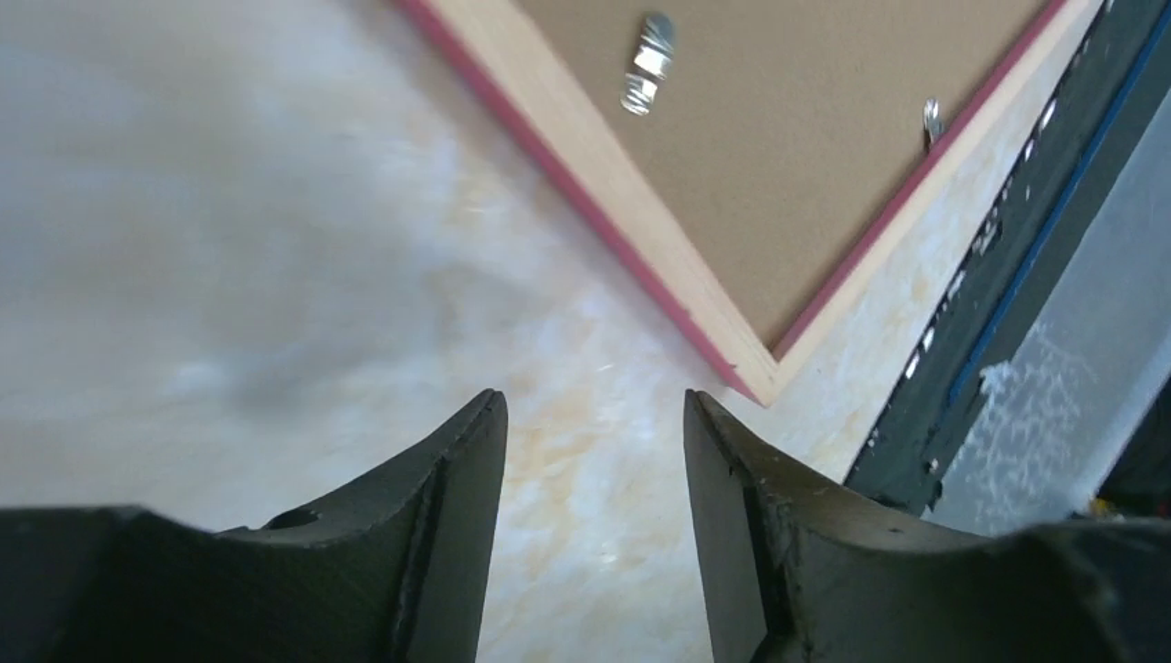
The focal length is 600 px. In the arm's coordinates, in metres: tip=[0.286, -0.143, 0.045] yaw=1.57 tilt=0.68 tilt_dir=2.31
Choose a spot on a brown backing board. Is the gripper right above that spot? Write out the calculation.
Brown backing board: pixel (773, 145)
Going straight down, the gripper lands at: (528, 348)
Gap right in the picture ≈ 0.086 m
Gap up in the picture ≈ 0.054 m
Picture right, in the arm's axes = (cos(yaw), sin(yaw)) = (cos(1.57), sin(1.57)) = (0.001, 1.000)
Picture up, in the arm's axes = (-sin(yaw), cos(yaw)) = (-1.000, 0.001)
Move = gap right × picture right + gap up × picture up = 0.086 × (0.001, 1.000) + 0.054 × (-1.000, 0.001) = (-0.054, 0.086) m
Target = tip + move = (0.286, -0.143) + (-0.054, 0.086) = (0.232, -0.057) m
Distance to move = √((-0.054)² + 0.086²) = 0.102 m
Lined up (within 0.02 m)? 0.102 ≥ 0.02, so no
